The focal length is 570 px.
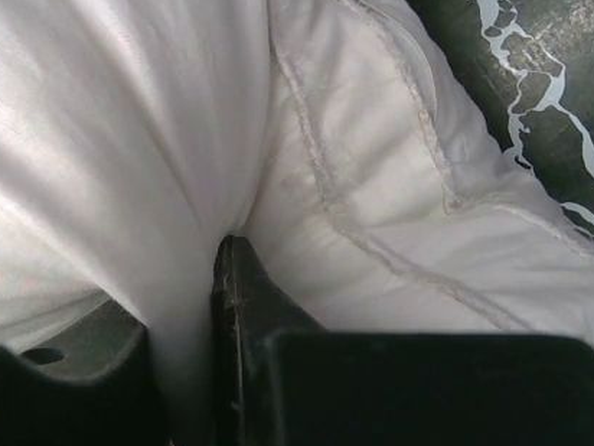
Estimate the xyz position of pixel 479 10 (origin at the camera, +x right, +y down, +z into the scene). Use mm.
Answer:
(79, -92, 248)

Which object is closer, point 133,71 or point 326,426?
point 326,426

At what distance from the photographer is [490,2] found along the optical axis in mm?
246

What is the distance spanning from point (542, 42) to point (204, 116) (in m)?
0.171

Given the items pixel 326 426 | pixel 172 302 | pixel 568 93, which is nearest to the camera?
pixel 326 426

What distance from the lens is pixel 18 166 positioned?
0.115 meters

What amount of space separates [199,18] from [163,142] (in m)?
0.033

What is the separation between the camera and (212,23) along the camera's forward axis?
13.5 centimetres

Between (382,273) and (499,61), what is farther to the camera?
(499,61)

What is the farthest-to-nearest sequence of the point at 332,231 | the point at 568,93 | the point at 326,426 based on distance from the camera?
the point at 568,93 → the point at 332,231 → the point at 326,426

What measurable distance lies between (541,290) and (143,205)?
12.1 cm

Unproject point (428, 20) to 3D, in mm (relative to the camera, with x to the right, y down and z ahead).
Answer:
(59, -91, 258)

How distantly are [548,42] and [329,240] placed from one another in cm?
14.1

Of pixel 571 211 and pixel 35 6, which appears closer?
pixel 35 6

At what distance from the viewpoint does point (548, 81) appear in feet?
0.798

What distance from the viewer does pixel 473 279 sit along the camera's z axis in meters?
0.179

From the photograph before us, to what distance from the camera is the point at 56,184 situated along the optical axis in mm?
116

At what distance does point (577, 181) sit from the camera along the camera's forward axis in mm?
246

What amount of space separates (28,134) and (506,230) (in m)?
0.143

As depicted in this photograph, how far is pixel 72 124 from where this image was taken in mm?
117

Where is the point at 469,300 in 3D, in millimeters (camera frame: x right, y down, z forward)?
(50, 23, 175)

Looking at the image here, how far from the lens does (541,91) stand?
245 millimetres

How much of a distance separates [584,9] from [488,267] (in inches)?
4.95
